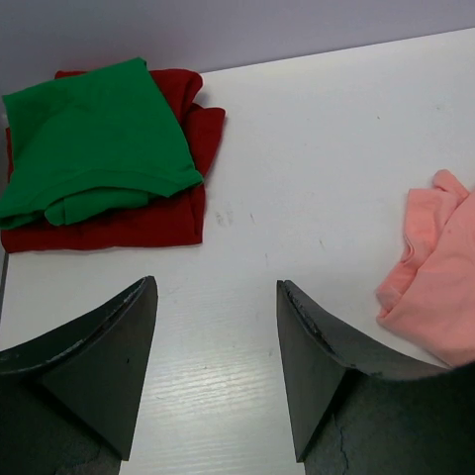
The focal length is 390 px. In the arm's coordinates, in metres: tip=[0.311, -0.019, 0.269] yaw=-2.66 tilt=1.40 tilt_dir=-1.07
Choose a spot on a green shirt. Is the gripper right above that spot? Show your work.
Green shirt: at (100, 145)
Going straight down, the gripper lands at: (249, 390)
Offset right in the image: about -0.166 m
Offset up in the image: about 0.256 m
Image right, in the arm's axes = (cos(yaw), sin(yaw)) = (cos(-2.66), sin(-2.66)) = (-0.886, -0.463)
Image up, in the arm's axes = (-sin(yaw), cos(yaw)) = (0.463, -0.886)
Move = offset right * image right + offset up * image up = -0.166 * (-0.886, -0.463) + 0.256 * (0.463, -0.886) = (0.266, -0.150) m
New position = tip + move = (0.311, -0.019) + (0.266, -0.150) = (0.577, -0.169) m
Distance to move = sqrt(0.266^2 + (-0.150)^2) = 0.305 m
Lined up (within 0.02 m)? 0.305 >= 0.02, so no
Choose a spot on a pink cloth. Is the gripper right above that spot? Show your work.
Pink cloth: at (465, 292)
Going straight down, the gripper lands at: (249, 390)
Offset right in the image: about 0.218 m
Offset up in the image: about 0.088 m
Image right, in the arm's axes = (cos(yaw), sin(yaw)) = (cos(-2.66), sin(-2.66)) = (-0.886, -0.463)
Image up, in the arm's axes = (-sin(yaw), cos(yaw)) = (0.463, -0.886)
Move = offset right * image right + offset up * image up = 0.218 * (-0.886, -0.463) + 0.088 * (0.463, -0.886) = (-0.152, -0.179) m
New position = tip + move = (0.311, -0.019) + (-0.152, -0.179) = (0.159, -0.198) m
Distance to move = sqrt((-0.152)^2 + (-0.179)^2) = 0.235 m
Lined up (within 0.02 m)? 0.235 >= 0.02, so no
